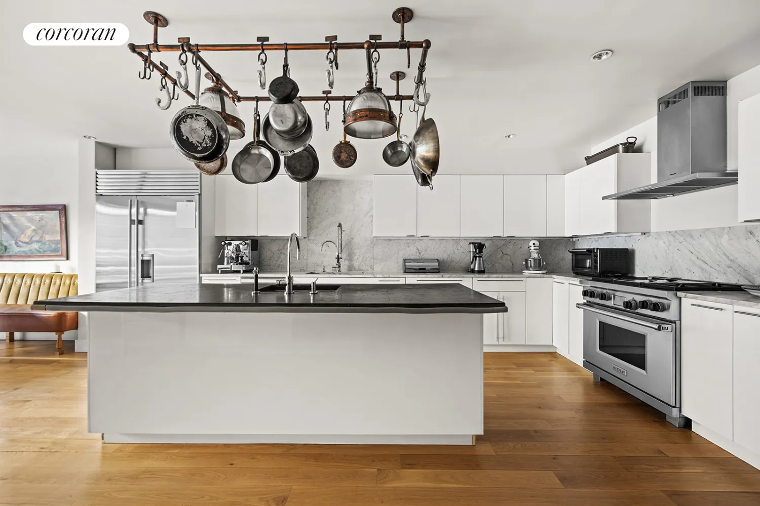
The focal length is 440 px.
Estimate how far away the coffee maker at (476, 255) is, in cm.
558.6
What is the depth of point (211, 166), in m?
3.016
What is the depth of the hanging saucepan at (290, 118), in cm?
240.0
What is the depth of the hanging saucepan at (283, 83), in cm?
212.3
